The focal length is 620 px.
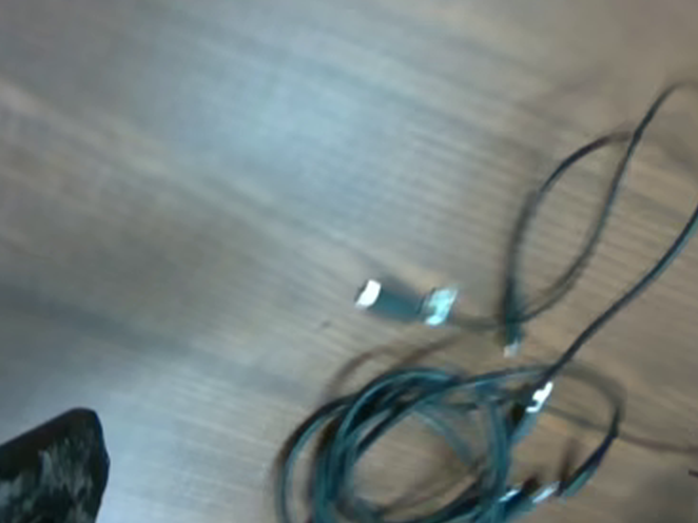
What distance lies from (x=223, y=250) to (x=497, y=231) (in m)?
0.131

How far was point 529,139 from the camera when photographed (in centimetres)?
29.8

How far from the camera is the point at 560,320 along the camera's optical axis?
326 mm

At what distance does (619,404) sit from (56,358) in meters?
0.291

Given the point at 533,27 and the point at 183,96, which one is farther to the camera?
the point at 533,27

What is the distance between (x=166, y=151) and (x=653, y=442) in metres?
0.322

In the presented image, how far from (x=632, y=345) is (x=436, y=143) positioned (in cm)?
17.2

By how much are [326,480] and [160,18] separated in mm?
215

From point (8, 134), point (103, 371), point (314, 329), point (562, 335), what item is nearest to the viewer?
point (8, 134)

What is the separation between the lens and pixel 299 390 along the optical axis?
11.37 inches

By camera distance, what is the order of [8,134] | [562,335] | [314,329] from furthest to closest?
[562,335]
[314,329]
[8,134]

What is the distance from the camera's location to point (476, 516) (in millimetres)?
334

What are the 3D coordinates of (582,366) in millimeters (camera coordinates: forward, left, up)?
(337, -131, -59)

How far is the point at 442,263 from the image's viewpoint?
0.297 m

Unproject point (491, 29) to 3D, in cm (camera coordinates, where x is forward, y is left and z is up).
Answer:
(28.0, -6.7, 10.9)

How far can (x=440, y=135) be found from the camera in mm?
283

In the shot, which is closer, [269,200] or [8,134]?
[8,134]

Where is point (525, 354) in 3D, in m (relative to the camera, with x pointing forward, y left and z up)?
(0.323, -0.094, -0.049)

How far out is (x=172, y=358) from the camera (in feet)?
0.882

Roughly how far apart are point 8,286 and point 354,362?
0.144 meters

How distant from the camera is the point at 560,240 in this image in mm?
315

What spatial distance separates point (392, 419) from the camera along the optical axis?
0.303 m
